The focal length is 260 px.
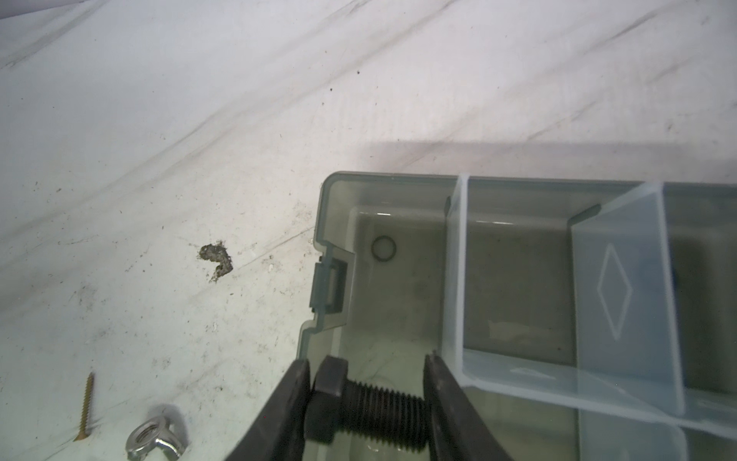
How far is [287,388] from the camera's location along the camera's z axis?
7.7cm

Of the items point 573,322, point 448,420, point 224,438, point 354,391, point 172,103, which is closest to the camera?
point 448,420

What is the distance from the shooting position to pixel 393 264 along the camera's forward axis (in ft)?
0.517

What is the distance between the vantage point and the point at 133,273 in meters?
0.204

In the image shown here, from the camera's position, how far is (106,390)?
0.610ft

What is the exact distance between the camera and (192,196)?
0.209 meters

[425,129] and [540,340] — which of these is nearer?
[540,340]

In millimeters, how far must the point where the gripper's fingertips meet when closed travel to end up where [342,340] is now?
66

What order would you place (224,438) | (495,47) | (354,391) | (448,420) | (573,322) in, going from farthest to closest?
(495,47) → (224,438) → (573,322) → (354,391) → (448,420)

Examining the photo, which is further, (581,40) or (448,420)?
(581,40)

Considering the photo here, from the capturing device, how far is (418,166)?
0.567ft

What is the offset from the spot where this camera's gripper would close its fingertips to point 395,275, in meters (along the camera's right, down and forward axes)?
(0.020, -0.021, 0.061)

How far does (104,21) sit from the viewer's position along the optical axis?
0.293m

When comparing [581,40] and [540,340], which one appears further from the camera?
[581,40]

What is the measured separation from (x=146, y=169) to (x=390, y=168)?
0.215 m

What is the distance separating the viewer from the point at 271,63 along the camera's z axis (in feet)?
0.730

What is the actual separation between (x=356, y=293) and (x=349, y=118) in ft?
0.388

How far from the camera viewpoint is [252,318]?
0.572 feet

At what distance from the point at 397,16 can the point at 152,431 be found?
0.323 m

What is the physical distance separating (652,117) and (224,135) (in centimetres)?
29.1

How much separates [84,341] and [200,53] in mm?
247

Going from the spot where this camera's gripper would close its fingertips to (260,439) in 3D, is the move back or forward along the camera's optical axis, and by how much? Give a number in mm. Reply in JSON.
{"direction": "back", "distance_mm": 34}

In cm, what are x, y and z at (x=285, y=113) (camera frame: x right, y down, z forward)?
(-6.2, -8.1, 20.7)

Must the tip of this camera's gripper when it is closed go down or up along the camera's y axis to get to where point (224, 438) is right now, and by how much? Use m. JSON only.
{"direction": "down", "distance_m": 0.075}

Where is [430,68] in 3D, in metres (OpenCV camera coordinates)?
(0.049, -0.104, 0.188)

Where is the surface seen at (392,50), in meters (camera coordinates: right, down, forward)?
(0.022, -0.123, 0.199)

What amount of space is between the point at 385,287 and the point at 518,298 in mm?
71
